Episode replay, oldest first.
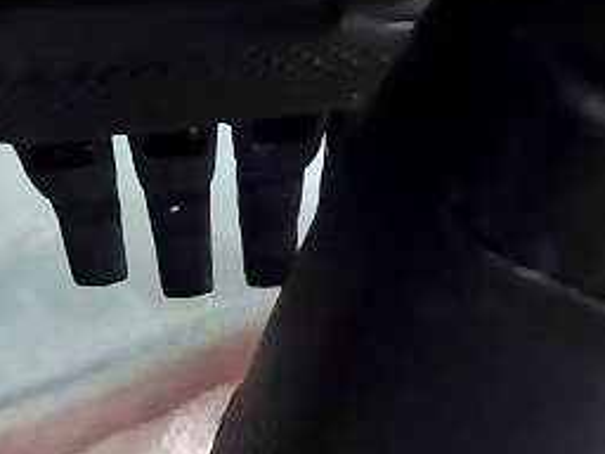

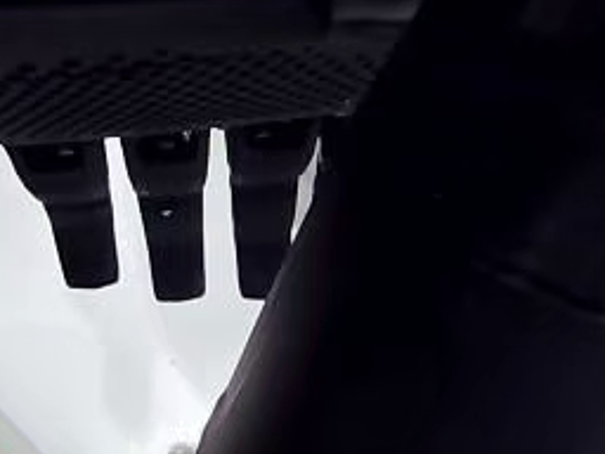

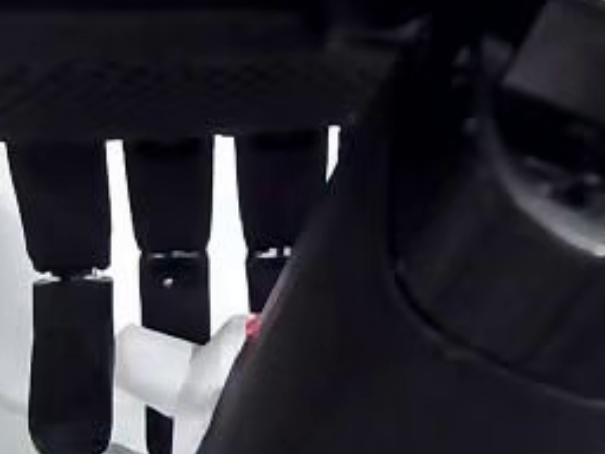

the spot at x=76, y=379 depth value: 12.2 cm
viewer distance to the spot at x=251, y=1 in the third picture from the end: 5.3 cm
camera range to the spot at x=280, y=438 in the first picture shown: 5.2 cm
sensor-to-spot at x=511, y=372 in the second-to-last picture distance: 5.0 cm
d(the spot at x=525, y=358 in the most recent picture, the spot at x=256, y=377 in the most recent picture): 2.3 cm
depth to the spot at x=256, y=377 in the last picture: 6.1 cm
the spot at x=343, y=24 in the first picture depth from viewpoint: 5.6 cm
